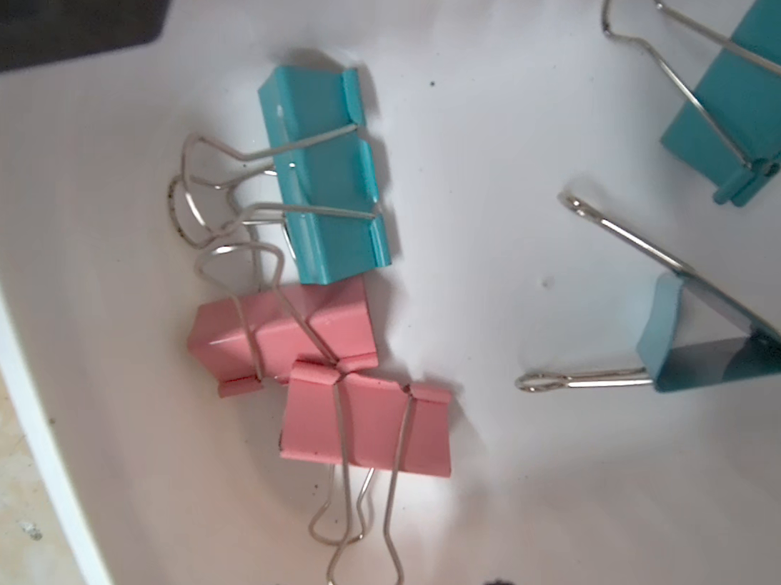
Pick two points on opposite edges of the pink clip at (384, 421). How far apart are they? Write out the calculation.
Real size ≈ 5.0 cm
Edges: (286, 408), (449, 430)
Size in the image = √((449 − 286)² + (430 − 408)²) = 164 px
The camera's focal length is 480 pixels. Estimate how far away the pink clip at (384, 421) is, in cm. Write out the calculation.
Distance = focal length × real size / size in the image = 480 × 5.0 / 164 = 14.6 cm
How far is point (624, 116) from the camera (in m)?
0.142
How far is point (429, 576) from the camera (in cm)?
15.1
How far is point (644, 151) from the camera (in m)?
0.145
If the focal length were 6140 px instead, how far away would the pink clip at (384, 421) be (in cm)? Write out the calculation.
Distance = focal length × real size / size in the image = 6140 × 5.0 / 164 = 187.2 cm
